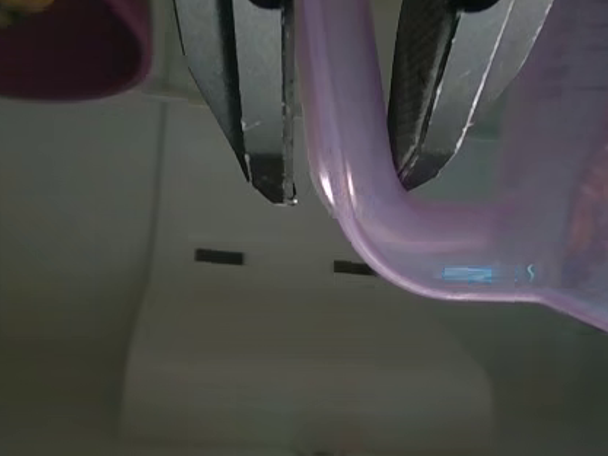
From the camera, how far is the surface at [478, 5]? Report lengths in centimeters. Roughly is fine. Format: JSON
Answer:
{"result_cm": 7}
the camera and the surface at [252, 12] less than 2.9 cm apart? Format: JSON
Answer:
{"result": false}
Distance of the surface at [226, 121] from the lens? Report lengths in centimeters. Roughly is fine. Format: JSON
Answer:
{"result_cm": 8}
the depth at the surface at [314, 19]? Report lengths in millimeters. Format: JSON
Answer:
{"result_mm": 82}
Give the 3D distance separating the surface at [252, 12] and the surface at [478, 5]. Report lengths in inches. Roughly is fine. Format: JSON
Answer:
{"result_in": 1}
